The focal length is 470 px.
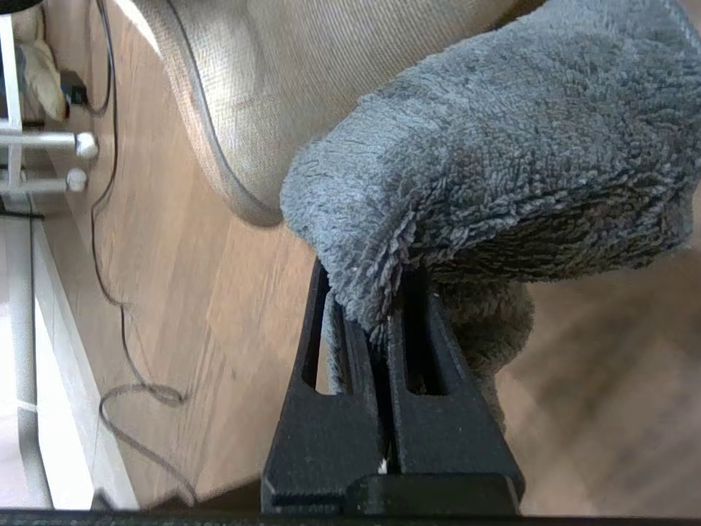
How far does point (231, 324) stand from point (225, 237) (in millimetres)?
119

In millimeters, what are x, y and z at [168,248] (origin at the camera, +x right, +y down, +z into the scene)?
(-315, -24, 802)

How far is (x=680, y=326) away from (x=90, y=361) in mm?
1446

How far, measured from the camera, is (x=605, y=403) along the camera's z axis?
12.03 inches

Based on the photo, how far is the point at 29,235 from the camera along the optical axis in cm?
194.1

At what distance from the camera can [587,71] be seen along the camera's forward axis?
0.436ft

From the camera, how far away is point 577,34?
5.44 inches

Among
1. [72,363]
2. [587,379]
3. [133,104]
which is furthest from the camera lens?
[72,363]

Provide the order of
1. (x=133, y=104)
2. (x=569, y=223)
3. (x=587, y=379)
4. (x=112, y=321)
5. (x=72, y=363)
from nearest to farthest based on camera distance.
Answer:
1. (x=569, y=223)
2. (x=587, y=379)
3. (x=133, y=104)
4. (x=112, y=321)
5. (x=72, y=363)

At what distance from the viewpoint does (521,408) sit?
13.82 inches

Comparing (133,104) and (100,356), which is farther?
(100,356)

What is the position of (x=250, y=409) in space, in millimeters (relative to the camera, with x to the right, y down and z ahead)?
(-132, 194, 617)

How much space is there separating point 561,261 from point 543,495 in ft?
0.934

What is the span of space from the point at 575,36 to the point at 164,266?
0.800 metres

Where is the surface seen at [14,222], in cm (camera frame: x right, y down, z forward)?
(-139.1, -16.8, 187.6)

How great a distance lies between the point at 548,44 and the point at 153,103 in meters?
0.800

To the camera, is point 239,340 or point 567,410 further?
point 239,340

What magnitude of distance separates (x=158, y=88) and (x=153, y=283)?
0.353 m

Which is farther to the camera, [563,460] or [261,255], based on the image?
[261,255]

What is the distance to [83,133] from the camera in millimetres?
1195

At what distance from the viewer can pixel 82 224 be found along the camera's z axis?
50.68 inches

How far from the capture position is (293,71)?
0.280 m

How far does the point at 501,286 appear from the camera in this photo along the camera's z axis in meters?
0.138
